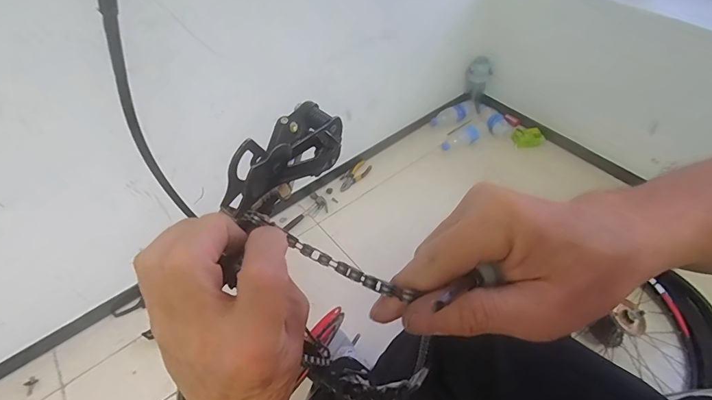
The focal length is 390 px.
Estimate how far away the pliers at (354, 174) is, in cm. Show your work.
Opposite edges: (340, 191), (370, 164)
Actual size across the view ~ 15.4 cm
Size in pixels = sqrt((370 - 340)**2 + (191 - 164)**2) = 40 px
Depth = focal length * actual size / size in pixels = 390 * 15.4 / 40 = 150.2 cm
